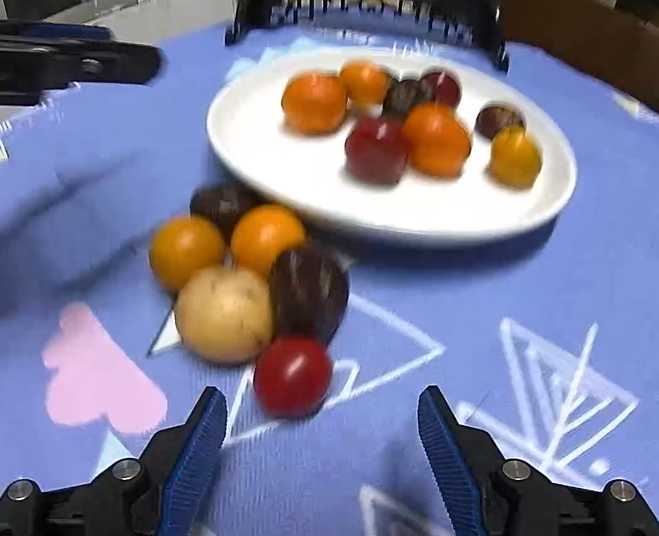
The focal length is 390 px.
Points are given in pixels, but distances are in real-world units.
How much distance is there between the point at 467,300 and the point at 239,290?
0.11m

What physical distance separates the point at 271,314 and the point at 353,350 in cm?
3.9

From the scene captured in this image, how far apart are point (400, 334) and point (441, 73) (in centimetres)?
22.7

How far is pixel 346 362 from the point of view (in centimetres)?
16.1

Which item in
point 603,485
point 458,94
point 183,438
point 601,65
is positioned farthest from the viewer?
point 601,65

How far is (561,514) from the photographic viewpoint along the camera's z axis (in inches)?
2.40

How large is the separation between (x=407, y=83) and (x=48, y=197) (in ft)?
0.95

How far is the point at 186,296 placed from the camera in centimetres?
14.8

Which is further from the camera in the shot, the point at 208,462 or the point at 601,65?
the point at 601,65

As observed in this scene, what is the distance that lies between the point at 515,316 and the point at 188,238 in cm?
16.1

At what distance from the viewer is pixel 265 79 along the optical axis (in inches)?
11.63

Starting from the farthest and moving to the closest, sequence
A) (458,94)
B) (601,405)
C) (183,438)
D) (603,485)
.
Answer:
(458,94)
(601,405)
(603,485)
(183,438)

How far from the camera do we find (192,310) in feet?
0.47

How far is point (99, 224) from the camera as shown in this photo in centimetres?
21.9

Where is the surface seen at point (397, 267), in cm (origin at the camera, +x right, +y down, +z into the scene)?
(3.5, -0.1, 19.8)

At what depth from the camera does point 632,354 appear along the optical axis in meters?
0.16

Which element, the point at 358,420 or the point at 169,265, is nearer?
the point at 358,420

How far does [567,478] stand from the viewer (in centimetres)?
12.2

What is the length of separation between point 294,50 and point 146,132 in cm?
23.6

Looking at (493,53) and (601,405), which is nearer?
(601,405)

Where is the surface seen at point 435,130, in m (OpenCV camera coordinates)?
(0.064, -0.083, 0.218)

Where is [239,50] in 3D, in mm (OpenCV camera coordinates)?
(-119, -294, 453)

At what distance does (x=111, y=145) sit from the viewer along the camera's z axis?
0.29 m
